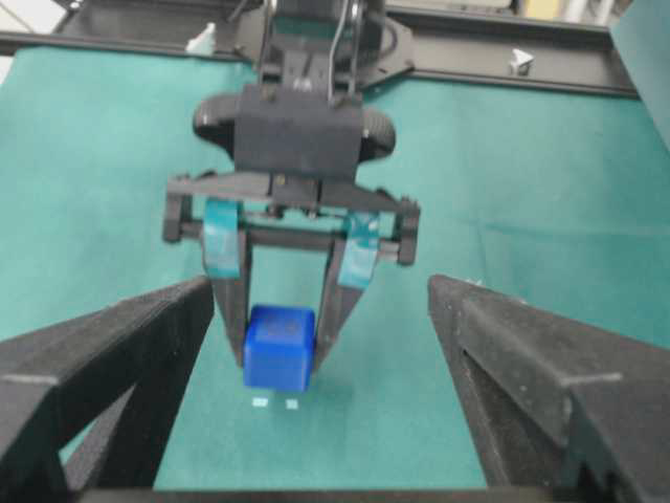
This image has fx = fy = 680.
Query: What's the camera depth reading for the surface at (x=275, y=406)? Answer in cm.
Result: In camera coordinates, the surface at (x=275, y=406) has a depth of 42.3 centimetres.
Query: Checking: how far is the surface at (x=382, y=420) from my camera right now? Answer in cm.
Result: The surface at (x=382, y=420) is at a depth of 42.3 centimetres.
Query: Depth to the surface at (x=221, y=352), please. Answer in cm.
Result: The estimated depth of the surface at (x=221, y=352) from the camera is 44.8 centimetres.
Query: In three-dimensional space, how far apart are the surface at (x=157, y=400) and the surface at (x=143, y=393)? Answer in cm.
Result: Between the surface at (x=157, y=400) and the surface at (x=143, y=393), the distance is 0.3 centimetres.
